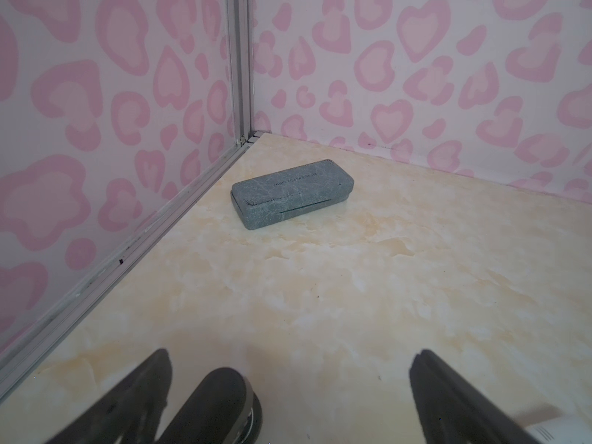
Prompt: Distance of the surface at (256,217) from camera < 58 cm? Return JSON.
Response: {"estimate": true}

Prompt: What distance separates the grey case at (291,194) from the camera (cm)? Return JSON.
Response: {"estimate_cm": 31}

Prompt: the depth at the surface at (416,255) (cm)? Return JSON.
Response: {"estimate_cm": 30}

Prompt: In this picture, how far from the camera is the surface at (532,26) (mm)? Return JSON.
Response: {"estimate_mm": 355}

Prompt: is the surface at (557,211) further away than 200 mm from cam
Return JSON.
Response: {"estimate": true}

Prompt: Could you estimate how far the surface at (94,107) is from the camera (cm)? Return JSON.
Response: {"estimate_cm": 26}

